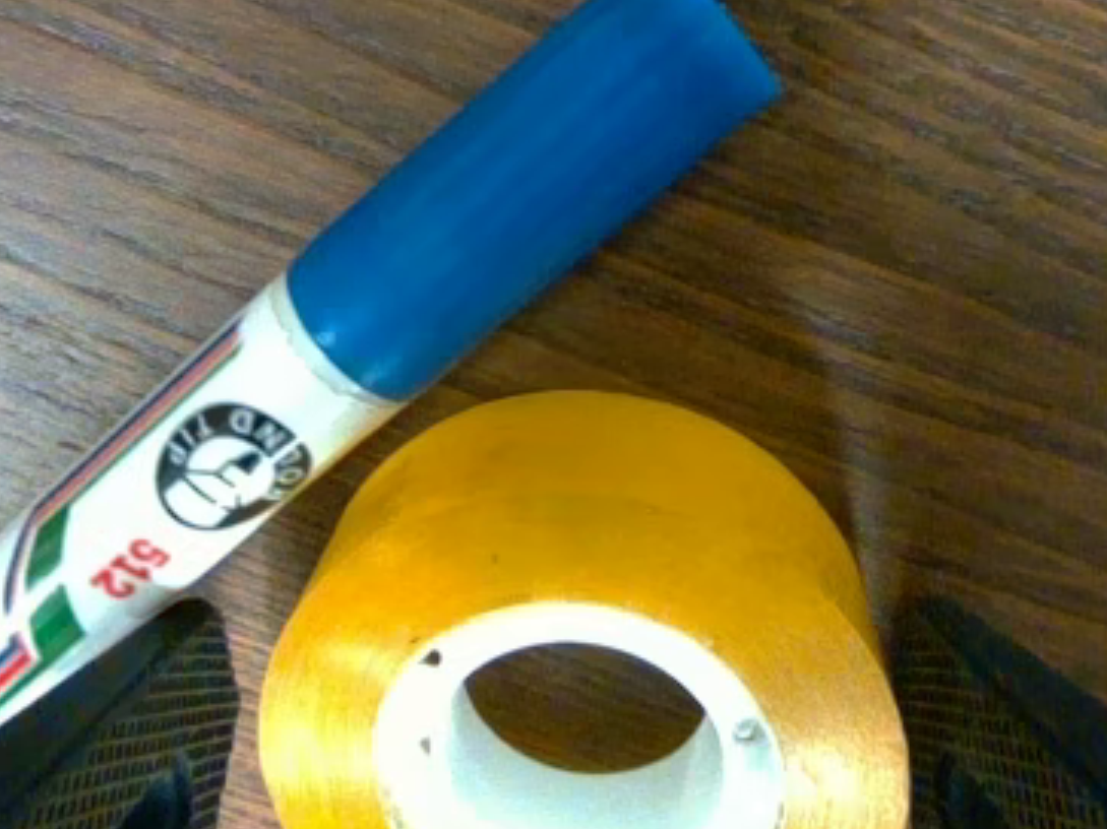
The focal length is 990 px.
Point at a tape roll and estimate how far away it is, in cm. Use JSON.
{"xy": [577, 519], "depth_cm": 7.5}
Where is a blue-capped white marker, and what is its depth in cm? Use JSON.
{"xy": [644, 77], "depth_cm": 6.9}
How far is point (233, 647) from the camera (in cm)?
10.4
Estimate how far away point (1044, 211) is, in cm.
8.3
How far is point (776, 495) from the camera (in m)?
0.086
